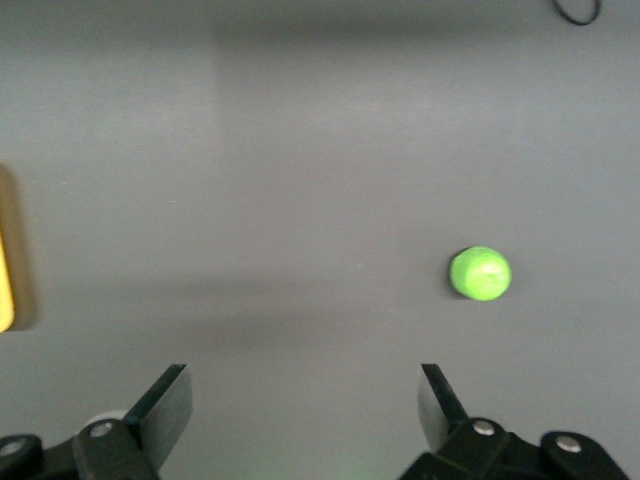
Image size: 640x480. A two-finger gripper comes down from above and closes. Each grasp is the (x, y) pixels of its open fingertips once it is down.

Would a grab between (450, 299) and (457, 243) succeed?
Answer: No

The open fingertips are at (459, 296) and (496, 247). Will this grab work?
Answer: Yes

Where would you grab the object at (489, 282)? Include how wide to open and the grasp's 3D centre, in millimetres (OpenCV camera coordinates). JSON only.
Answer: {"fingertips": [[459, 299], [500, 247]], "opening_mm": 90, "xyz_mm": [219, 45, 538]}

